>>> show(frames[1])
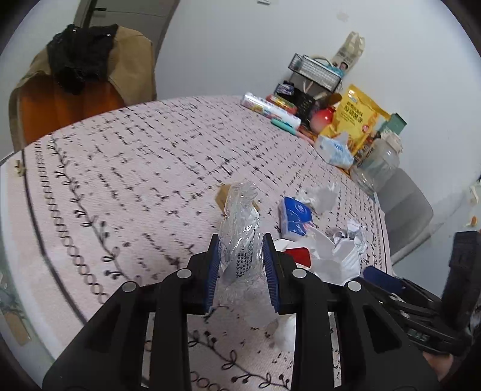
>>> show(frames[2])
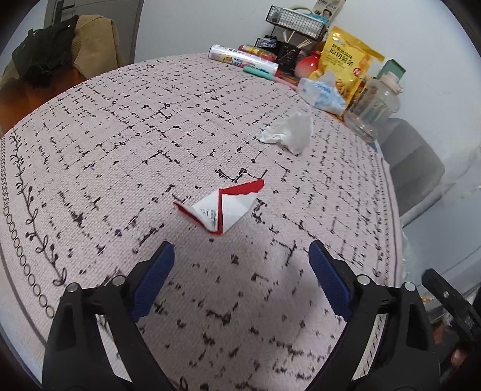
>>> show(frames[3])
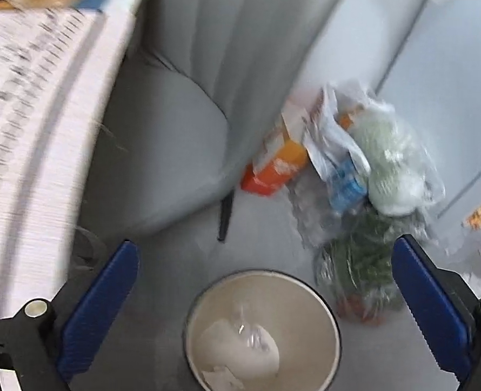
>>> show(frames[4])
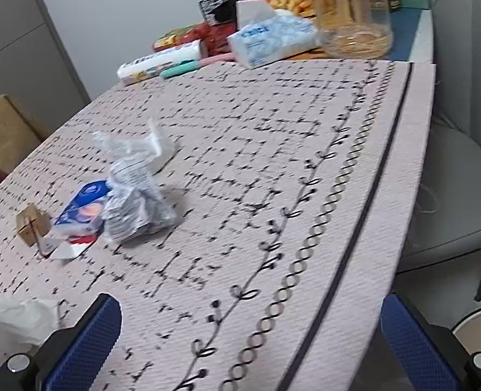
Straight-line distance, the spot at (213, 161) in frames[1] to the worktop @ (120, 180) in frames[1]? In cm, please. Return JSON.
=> {"estimate_cm": 14.8}
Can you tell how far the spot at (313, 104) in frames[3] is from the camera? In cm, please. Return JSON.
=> {"estimate_cm": 104.7}
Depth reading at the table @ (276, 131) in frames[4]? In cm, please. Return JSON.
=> {"estimate_cm": 36.0}
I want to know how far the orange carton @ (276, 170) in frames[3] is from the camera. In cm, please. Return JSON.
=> {"estimate_cm": 102.6}
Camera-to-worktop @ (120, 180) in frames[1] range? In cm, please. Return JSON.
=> {"estimate_cm": 19.2}
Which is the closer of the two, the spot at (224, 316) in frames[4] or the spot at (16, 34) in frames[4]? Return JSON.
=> {"estimate": "spot at (224, 316) in frames[4]"}
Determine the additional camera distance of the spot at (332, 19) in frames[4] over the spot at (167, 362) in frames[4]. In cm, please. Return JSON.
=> {"estimate_cm": 24.9}
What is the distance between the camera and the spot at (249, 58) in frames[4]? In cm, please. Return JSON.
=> {"estimate_cm": 50.8}
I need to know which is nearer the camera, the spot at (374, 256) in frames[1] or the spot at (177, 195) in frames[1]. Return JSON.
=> {"estimate": "spot at (177, 195) in frames[1]"}
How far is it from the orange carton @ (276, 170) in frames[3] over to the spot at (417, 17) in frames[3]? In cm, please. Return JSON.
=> {"estimate_cm": 66.0}
